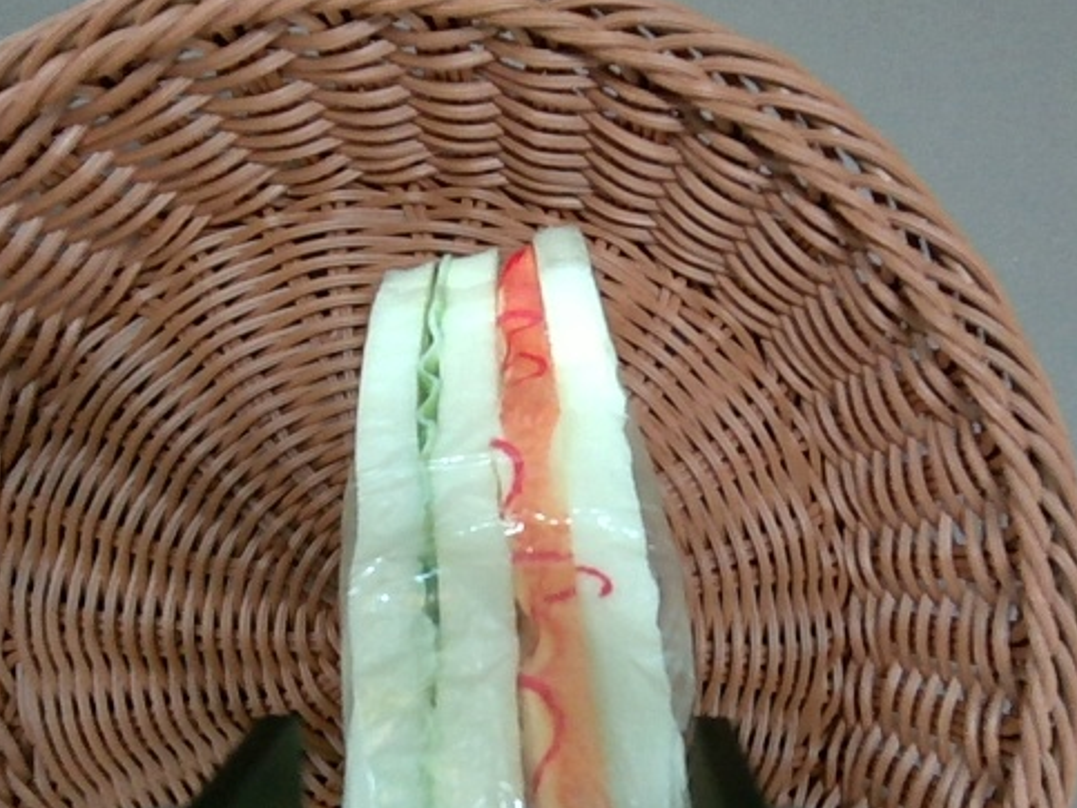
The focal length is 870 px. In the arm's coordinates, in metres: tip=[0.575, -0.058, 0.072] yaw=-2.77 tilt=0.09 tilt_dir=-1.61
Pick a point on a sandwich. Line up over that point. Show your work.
Sandwich: pixel (516, 594)
Going straight down, the gripper lands at: (501, 748)
Gap right in the picture ~ 0.003 m
Gap up in the picture ~ 0.036 m
Picture right, in the arm's axes = (cos(yaw), sin(yaw)) = (cos(-2.77), sin(-2.77)) = (-0.932, -0.363)
Picture up, in the arm's axes = (-sin(yaw), cos(yaw)) = (0.363, -0.932)
Move = gap right * picture right + gap up * picture up = 0.003 * (-0.932, -0.363) + 0.036 * (0.363, -0.932) = (0.010, -0.035) m
Goal = tip + move = (0.575, -0.058) + (0.010, -0.035) = (0.585, -0.093) m
Distance to move = sqrt(0.010**2 + (-0.035)**2) = 0.036 m
Lined up before moving (within 0.02 m)? 0.036 >= 0.02, so no
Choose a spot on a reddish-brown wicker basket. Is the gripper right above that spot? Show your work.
Reddish-brown wicker basket: pixel (72, 371)
Going straight down, the gripper lands at: (501, 748)
Gap right in the picture ~ -0.106 m
Gap up in the picture ~ 0.073 m
Picture right, in the arm's axes = (cos(yaw), sin(yaw)) = (cos(-2.77), sin(-2.77)) = (-0.932, -0.363)
Picture up, in the arm's axes = (-sin(yaw), cos(yaw)) = (0.363, -0.932)
Move = gap right * picture right + gap up * picture up = -0.106 * (-0.932, -0.363) + 0.073 * (0.363, -0.932) = (0.125, -0.030) m
Goal = tip + move = (0.575, -0.058) + (0.125, -0.030) = (0.700, -0.088) m
Distance to move = sqrt(0.125**2 + (-0.030)**2) = 0.129 m
Lined up (within 0.02 m)? 0.129 >= 0.02, so no
